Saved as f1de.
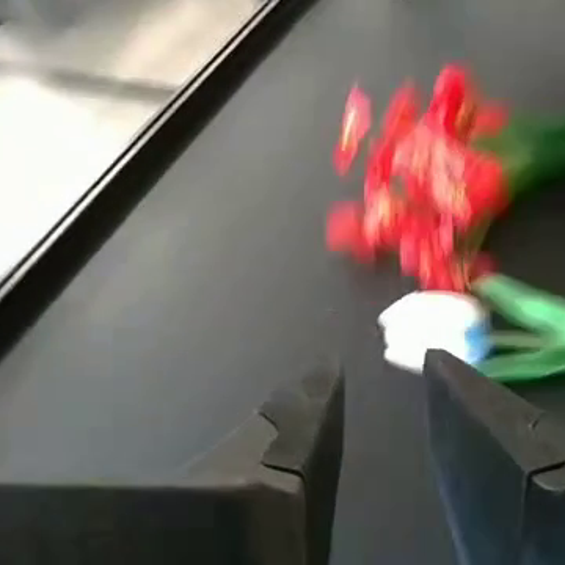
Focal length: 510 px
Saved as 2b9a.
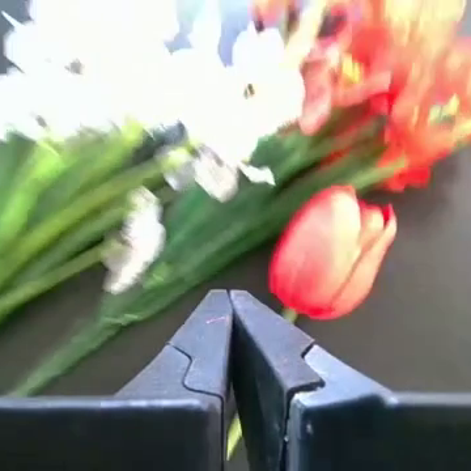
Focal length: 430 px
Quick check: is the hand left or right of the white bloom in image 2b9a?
right
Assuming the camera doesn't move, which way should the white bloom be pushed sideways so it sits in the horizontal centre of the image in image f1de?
left
